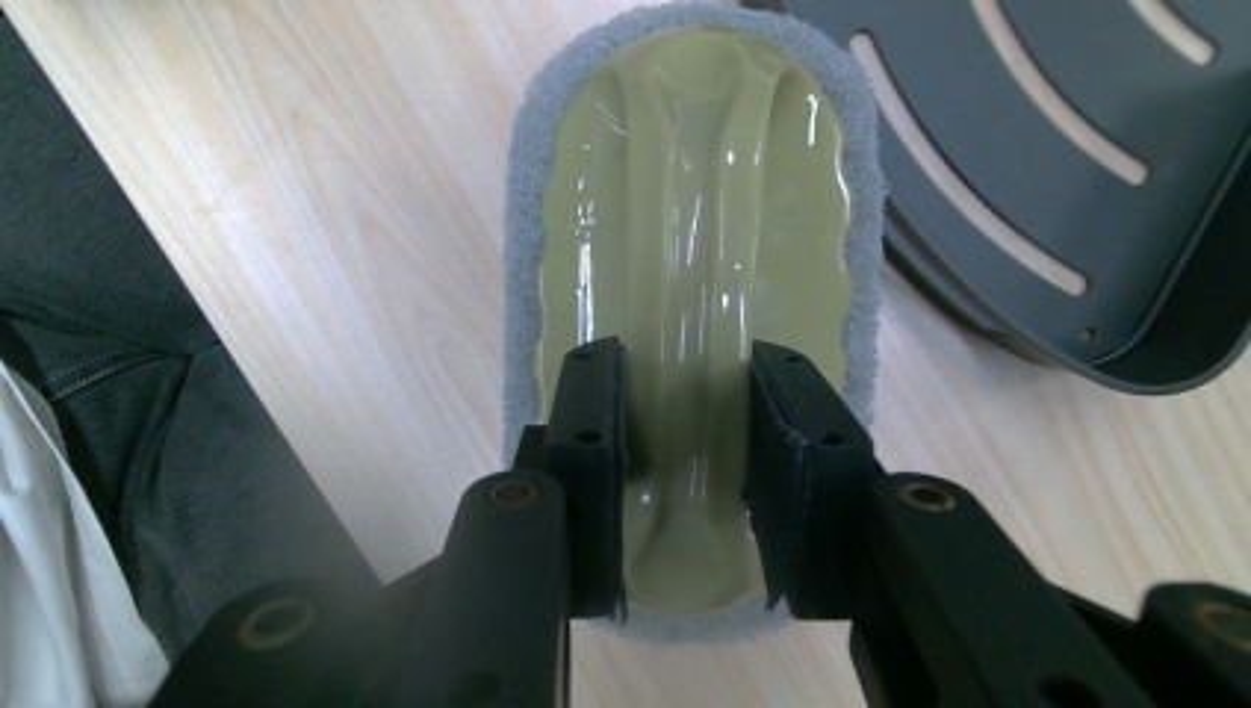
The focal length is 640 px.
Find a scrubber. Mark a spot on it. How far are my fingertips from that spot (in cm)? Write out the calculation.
Where the fingertips would meet: pixel (675, 390), depth ≈ 11.2 cm
Scrubber: pixel (691, 246), depth ≈ 9.3 cm
Forward = object depth - fingertip depth = 9.3 - 11.2 = -1.9 cm
Right of the fingertips ≈ 0.1 cm
Down from the fingertips ≈ -2.2 cm
Straight-line distance = √(forward² + right² + down²) = √((-1.9)² + 0.1² + (-2.2)²) = 2.9 cm
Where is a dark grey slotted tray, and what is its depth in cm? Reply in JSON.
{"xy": [1149, 240], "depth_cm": 21.8}
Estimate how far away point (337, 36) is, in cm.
21.7
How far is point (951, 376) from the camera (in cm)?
22.7
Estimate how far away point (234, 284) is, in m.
0.23
